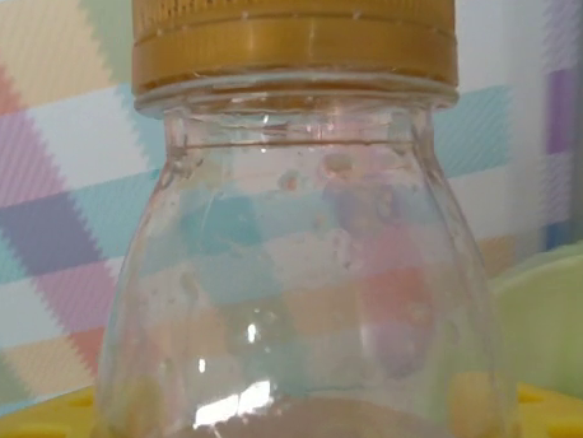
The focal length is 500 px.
straight-line distance the point at 295,197 to the point at 29,46 (cm):
44
Euclidean the point at 234,145–the point at 14,96 (cm):
46
range to the point at 234,145 (cm):
7
distance the point at 298,213 to the point at 546,358 (cm):
34
the point at 14,96 observed depth (cm):
44
